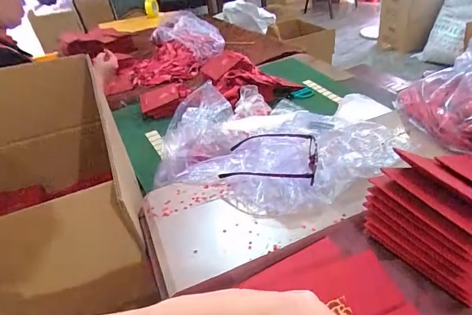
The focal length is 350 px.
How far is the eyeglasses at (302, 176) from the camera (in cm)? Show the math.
Edges: (230, 149), (318, 156)
Actual span ≈ 14.3 cm
Apparent span = √((318 - 230)² + (156 - 149)²) = 88 px
Depth = focal length × actual span / apparent span = 350 × 14.3 / 88 = 56.9 cm
